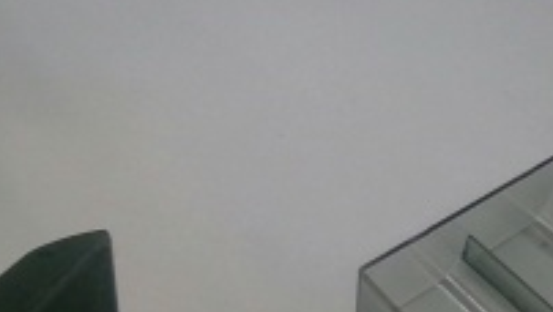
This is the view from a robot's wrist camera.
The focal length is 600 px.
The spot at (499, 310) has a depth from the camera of 24.5 cm.
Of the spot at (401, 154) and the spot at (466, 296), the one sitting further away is the spot at (401, 154).
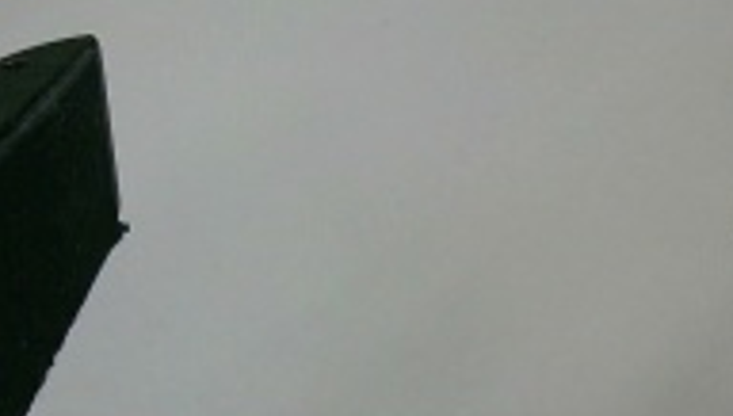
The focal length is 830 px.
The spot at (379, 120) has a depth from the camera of 30.7 cm.
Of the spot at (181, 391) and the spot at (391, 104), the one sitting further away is the spot at (391, 104).
